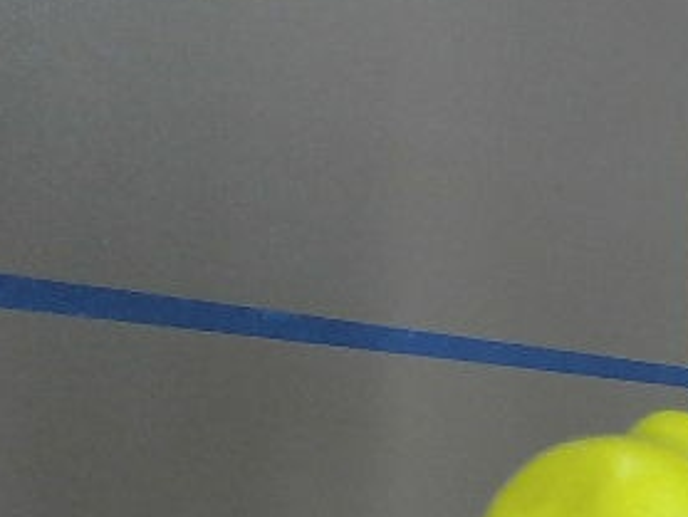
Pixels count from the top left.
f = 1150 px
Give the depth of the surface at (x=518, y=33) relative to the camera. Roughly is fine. 50 cm
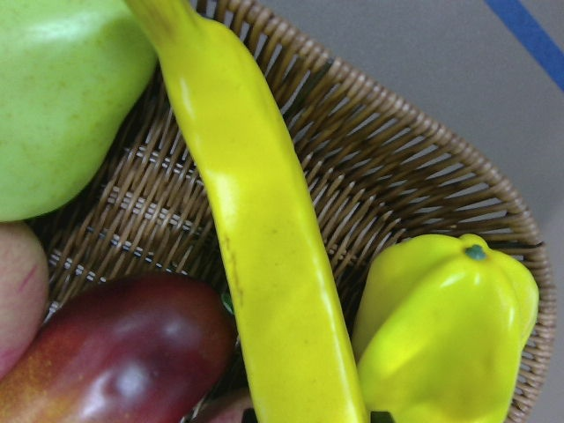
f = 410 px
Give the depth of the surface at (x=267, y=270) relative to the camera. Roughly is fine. 12 cm
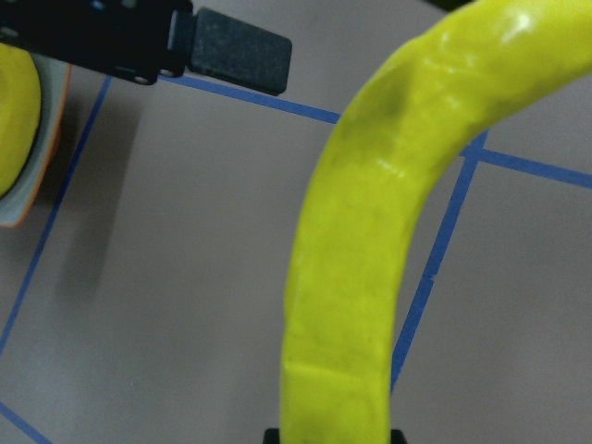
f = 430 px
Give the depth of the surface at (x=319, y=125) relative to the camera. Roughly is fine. 39 cm
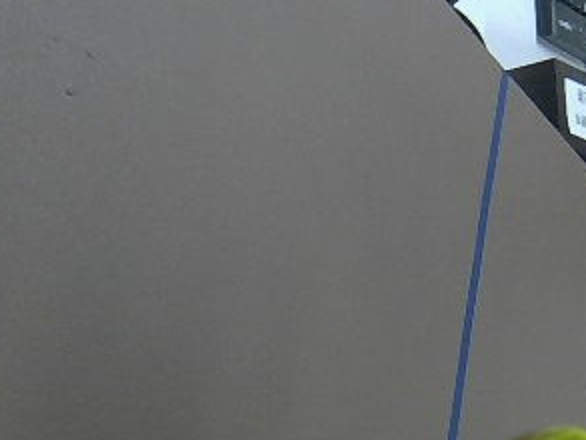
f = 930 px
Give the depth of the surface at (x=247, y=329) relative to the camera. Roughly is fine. 44 cm
